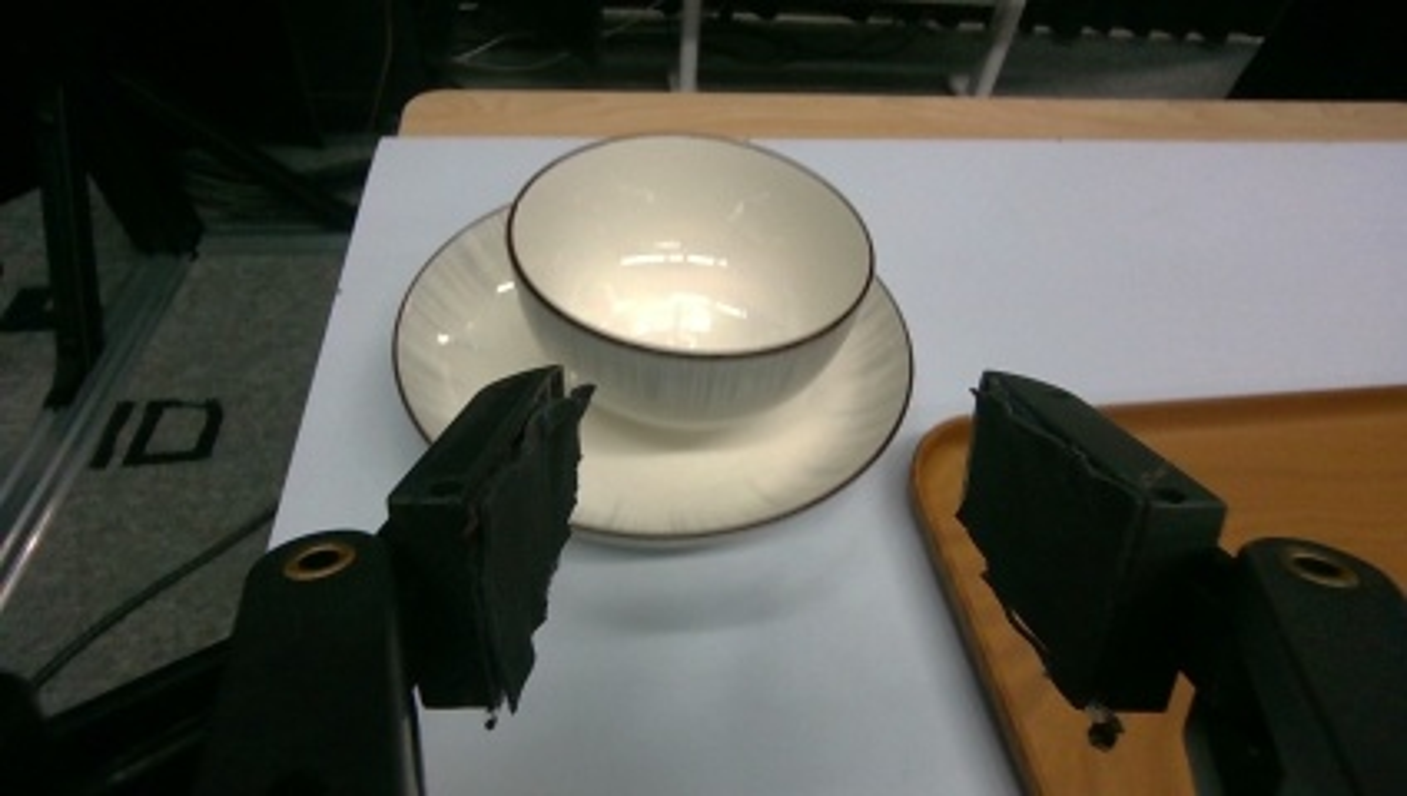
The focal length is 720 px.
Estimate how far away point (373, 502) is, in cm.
23.4
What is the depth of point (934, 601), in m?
0.228
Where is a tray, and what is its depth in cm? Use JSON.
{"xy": [1295, 456], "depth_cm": 28.0}
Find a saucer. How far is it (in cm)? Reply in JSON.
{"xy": [681, 485], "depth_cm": 24.0}
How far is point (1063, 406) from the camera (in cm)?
8.9
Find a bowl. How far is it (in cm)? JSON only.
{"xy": [691, 253], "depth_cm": 28.2}
